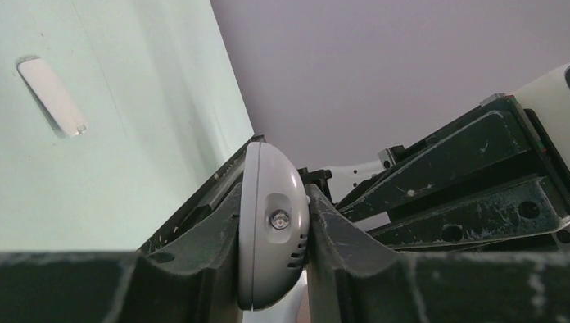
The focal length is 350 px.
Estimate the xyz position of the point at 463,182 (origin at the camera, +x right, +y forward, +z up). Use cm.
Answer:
(8.2, 16.3, -1.0)

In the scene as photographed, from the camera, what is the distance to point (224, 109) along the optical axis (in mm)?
631

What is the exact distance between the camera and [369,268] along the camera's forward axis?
6.9cm

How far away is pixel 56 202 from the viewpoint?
9.64 inches

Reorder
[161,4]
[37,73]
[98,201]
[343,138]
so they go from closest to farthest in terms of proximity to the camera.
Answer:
[37,73]
[98,201]
[161,4]
[343,138]

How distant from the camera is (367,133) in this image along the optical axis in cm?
78.3

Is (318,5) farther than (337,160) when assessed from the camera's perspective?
No

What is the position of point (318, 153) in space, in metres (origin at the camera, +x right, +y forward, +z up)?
(0.076, 0.812, 0.018)

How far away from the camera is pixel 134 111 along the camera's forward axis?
36.2cm

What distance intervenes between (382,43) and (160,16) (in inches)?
17.78

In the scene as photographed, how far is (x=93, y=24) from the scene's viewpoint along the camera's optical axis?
0.331 meters

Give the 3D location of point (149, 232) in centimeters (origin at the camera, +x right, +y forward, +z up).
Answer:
(-13.0, 33.9, -6.8)

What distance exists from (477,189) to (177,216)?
0.319 metres

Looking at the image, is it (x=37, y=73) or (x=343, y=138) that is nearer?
(x=37, y=73)

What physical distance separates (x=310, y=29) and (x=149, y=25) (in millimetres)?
384

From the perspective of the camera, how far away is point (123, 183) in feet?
1.044

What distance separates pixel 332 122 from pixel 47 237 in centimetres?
62.8

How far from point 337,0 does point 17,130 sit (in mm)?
636

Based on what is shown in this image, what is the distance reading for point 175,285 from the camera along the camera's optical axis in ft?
0.147

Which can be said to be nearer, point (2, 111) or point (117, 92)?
point (2, 111)

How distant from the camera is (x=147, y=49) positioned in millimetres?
420

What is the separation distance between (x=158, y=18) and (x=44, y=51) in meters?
0.228

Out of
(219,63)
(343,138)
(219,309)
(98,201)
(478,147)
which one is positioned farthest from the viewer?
(343,138)
